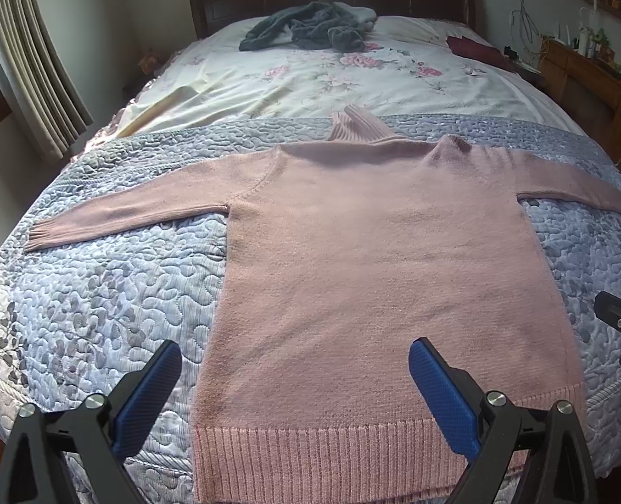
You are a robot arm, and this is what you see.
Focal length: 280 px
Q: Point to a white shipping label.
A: I don't see the white shipping label anywhere in the frame.
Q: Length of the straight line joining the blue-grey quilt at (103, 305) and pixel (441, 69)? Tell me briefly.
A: approx 1148 mm
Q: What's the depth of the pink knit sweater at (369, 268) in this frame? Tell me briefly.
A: I'd estimate 323 mm.
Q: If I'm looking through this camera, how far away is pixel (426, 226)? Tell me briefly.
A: 364 mm or so.
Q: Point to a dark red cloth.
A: (474, 48)
